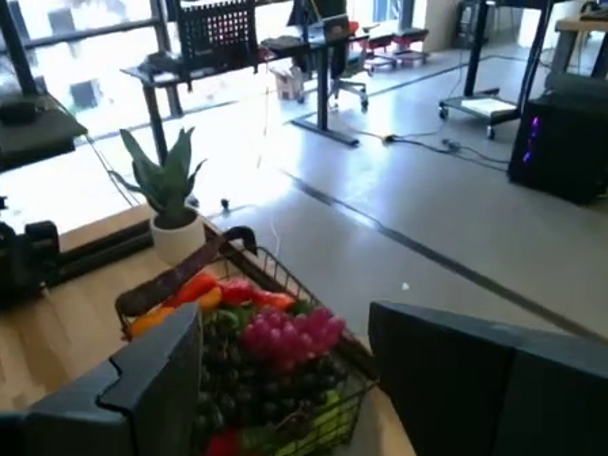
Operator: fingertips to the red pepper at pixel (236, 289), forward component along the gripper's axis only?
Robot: Roughly 40.3 cm.
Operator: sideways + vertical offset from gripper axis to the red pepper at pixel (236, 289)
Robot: You'd move 2.5 cm left and 19.2 cm down.
